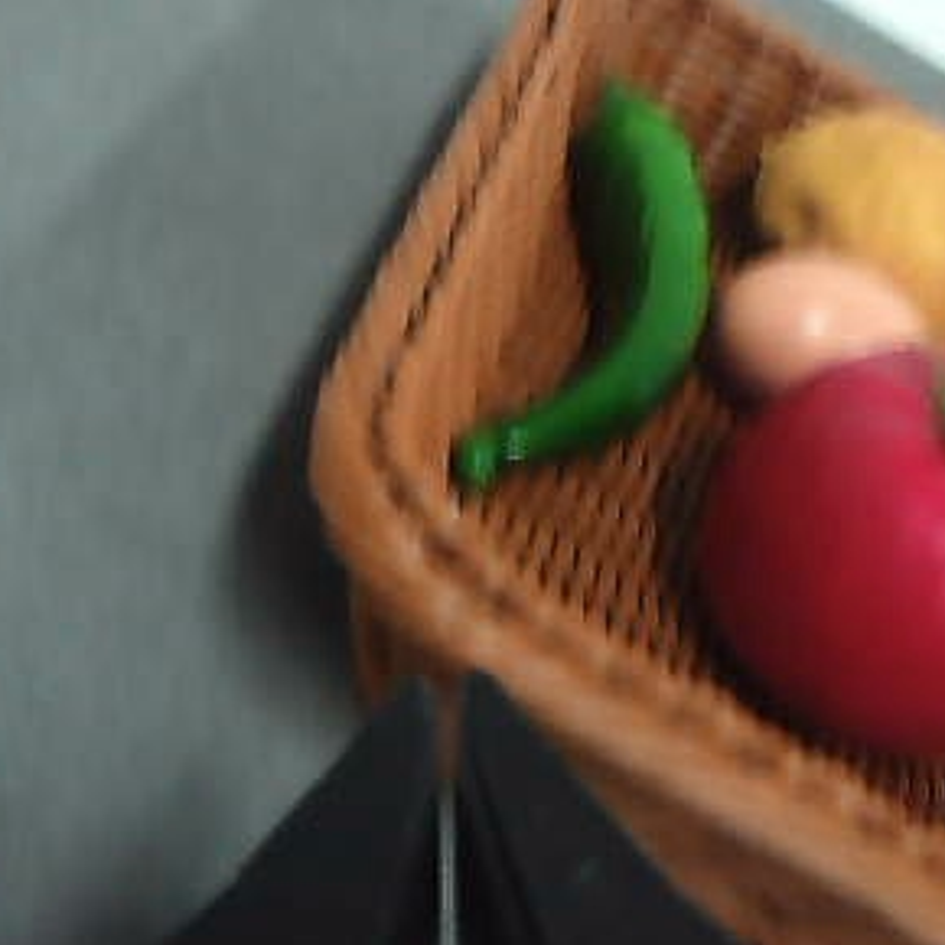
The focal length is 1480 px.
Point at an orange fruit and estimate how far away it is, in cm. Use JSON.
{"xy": [920, 226], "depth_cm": 38.9}
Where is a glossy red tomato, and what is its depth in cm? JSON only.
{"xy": [914, 549], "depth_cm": 26.5}
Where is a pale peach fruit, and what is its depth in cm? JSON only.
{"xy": [806, 317], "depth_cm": 35.9}
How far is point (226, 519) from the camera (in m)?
0.276
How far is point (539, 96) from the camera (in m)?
0.334
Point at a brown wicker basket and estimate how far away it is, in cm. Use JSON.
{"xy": [457, 558], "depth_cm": 21.1}
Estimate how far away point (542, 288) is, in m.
0.369
